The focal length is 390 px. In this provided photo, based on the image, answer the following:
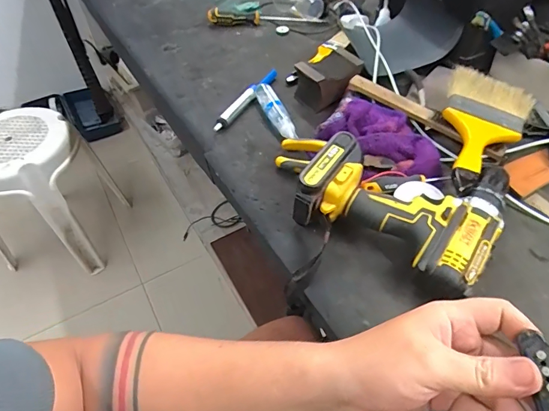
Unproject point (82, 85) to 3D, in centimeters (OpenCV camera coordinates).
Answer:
(-90.8, -56.7, 187.2)

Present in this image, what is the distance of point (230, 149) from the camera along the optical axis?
22.62 inches

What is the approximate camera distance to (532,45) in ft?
1.882

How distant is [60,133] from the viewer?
112.0cm

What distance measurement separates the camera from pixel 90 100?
1.940m

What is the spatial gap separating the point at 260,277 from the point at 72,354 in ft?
2.687

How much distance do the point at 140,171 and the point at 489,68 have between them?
1396 mm

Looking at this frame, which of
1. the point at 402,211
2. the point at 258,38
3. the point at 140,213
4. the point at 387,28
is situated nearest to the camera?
the point at 402,211

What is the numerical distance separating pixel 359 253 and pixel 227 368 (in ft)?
0.676

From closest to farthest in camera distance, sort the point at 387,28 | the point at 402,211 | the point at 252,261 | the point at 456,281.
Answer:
the point at 456,281, the point at 402,211, the point at 387,28, the point at 252,261

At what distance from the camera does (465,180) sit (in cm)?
44.3

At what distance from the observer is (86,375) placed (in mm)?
351

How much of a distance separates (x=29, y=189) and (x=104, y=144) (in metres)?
0.839

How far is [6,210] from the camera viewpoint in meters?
1.357

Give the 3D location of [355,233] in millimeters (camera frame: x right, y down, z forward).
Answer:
(96, 33, 466)

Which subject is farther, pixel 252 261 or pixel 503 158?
pixel 252 261

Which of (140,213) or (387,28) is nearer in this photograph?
(387,28)

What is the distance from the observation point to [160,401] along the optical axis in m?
0.340

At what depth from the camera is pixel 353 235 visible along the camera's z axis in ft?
1.530

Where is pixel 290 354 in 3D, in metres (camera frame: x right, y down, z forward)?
(0.013, 0.122, 0.322)

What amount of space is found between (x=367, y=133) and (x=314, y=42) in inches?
12.75

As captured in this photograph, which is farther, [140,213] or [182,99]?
[140,213]

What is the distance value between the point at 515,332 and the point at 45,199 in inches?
44.76
